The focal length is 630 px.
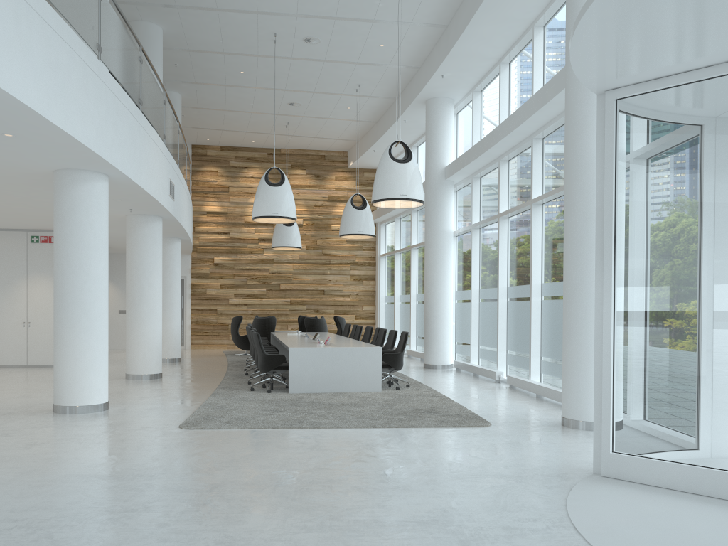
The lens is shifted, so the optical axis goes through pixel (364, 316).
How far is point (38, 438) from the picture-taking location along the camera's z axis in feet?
21.3

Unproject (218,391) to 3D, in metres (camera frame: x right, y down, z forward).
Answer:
(-2.34, 1.20, 10.16)

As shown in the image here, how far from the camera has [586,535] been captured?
12.4 ft

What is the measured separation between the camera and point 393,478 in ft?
16.6

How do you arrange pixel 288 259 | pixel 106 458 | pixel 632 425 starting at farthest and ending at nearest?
pixel 288 259, pixel 106 458, pixel 632 425

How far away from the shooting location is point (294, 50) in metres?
13.1

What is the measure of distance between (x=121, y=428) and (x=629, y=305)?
214 inches

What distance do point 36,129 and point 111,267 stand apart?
15.0m

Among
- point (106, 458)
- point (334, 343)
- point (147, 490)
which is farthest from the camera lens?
point (334, 343)

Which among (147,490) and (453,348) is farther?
(453,348)

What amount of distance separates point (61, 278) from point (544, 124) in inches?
292

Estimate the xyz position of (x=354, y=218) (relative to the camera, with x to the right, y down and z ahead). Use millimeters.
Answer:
(-226, -2306, 14828)

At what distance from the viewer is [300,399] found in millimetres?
9256

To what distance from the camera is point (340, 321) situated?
60.0ft

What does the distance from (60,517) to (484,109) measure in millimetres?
11832

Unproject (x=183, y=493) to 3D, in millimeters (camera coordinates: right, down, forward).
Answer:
(-1323, 1289, 4609)

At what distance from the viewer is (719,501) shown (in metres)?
4.46

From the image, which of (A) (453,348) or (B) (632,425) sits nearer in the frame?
(B) (632,425)

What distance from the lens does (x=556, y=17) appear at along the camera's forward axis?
998 centimetres

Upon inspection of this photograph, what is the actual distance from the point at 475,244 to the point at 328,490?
976 centimetres

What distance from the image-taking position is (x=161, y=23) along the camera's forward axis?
11.8 m

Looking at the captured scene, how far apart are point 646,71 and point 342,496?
3843 millimetres

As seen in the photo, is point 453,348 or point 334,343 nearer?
point 334,343
